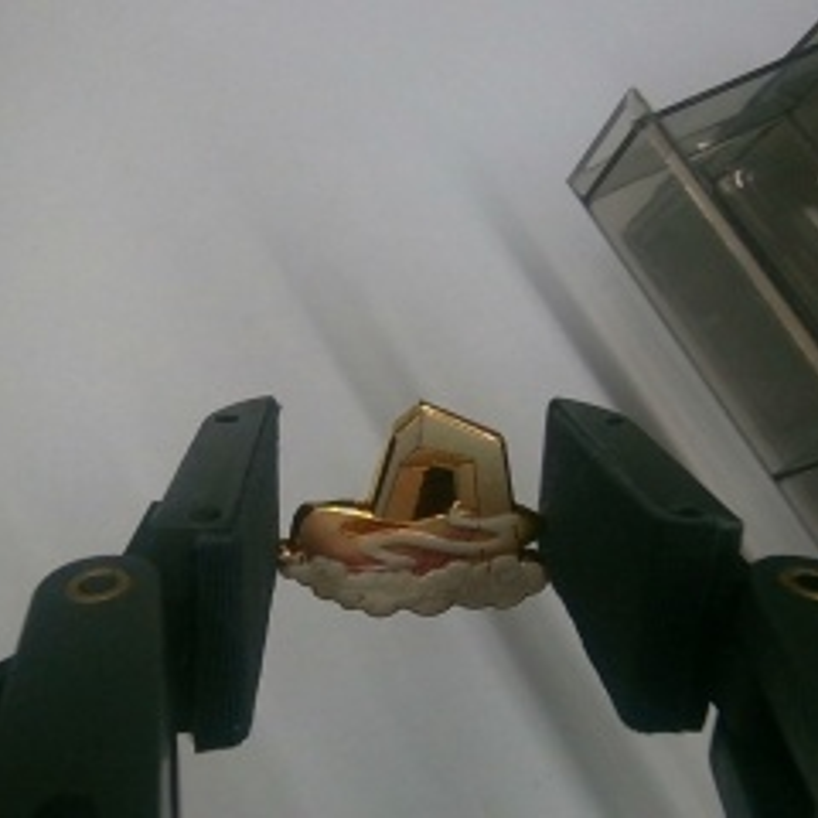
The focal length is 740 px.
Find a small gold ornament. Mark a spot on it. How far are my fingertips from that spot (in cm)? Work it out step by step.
Where the fingertips would meet: pixel (392, 451), depth ≈ 11.2 cm
Small gold ornament: pixel (417, 550), depth ≈ 9.2 cm
Forward = object depth - fingertip depth = 9.2 - 11.2 = -2.0 cm
Right of the fingertips ≈ 0.2 cm
Down from the fingertips ≈ 1.1 cm
Total distance = √(forward² + right² + down²) = √((-2.0)² + 0.2² + 1.1²) = 2.3 cm
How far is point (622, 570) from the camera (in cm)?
7.7
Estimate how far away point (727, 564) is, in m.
0.070
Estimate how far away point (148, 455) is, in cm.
19.8
